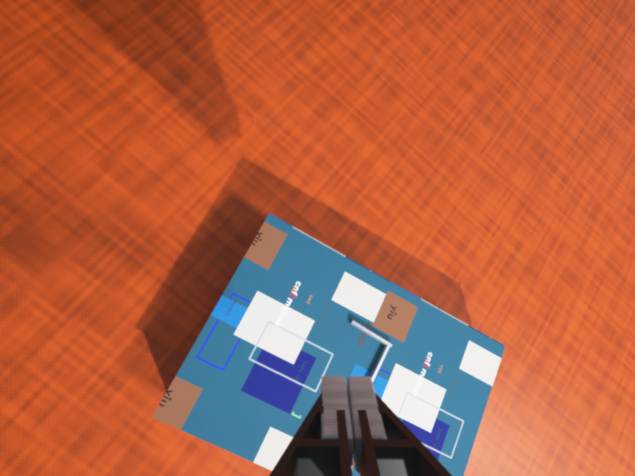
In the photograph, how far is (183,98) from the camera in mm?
214

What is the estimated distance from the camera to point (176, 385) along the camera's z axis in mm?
163

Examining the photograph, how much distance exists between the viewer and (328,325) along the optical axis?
18.6 centimetres

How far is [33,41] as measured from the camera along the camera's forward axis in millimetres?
198

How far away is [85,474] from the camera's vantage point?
0.171m

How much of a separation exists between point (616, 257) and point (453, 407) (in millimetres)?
214

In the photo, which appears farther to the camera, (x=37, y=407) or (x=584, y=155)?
(x=584, y=155)

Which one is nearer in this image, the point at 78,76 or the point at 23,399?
the point at 23,399

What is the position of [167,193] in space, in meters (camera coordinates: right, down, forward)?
(-0.094, -0.028, 0.202)

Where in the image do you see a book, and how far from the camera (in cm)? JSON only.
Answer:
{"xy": [313, 338], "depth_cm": 18.2}

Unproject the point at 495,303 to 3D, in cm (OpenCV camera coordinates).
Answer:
(13.4, 5.0, 24.5)

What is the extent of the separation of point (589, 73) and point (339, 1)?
0.814 feet

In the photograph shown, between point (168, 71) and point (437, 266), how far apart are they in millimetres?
229

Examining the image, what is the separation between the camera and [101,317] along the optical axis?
0.603ft

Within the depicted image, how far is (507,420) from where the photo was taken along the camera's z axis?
23.3 centimetres

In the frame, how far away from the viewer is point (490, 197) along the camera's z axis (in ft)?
0.851

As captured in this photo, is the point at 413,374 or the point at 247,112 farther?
the point at 247,112

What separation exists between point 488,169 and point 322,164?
0.139m
